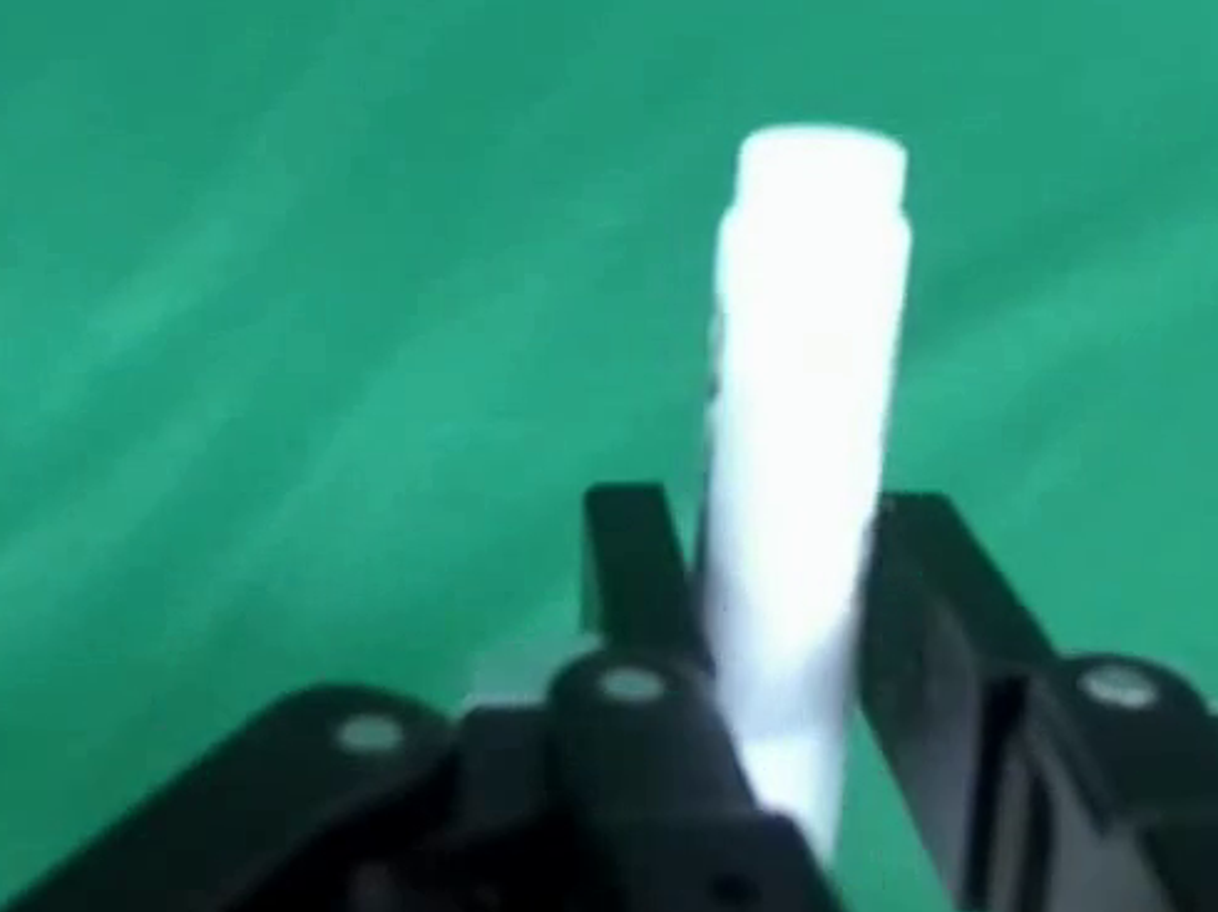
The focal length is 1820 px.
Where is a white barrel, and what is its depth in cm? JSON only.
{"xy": [806, 396], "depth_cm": 15.1}
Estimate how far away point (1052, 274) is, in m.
0.311
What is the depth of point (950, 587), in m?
0.148
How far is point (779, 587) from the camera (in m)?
0.156
